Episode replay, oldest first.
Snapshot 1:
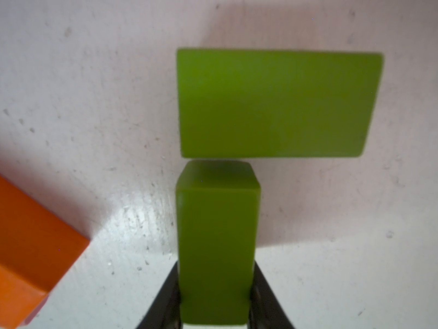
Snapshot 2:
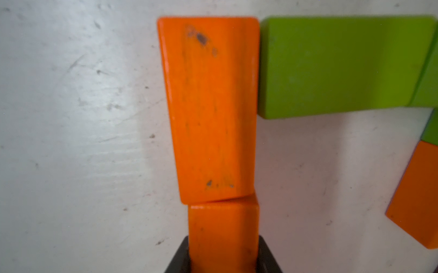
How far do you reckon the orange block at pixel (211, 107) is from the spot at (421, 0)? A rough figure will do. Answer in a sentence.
I get 12 cm.
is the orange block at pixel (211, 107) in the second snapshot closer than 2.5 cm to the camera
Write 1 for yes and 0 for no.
0
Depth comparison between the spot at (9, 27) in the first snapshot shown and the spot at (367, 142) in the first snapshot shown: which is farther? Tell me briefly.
the spot at (367, 142) in the first snapshot shown
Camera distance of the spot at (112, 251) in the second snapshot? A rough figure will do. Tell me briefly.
Maybe 11 cm.
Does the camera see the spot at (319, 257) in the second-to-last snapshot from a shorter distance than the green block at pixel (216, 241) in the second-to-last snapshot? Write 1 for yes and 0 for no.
0
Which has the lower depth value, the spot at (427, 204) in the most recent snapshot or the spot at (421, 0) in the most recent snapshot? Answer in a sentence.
I'd say the spot at (421, 0) in the most recent snapshot.
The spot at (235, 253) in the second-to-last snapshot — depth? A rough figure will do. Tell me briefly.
About 7 cm.
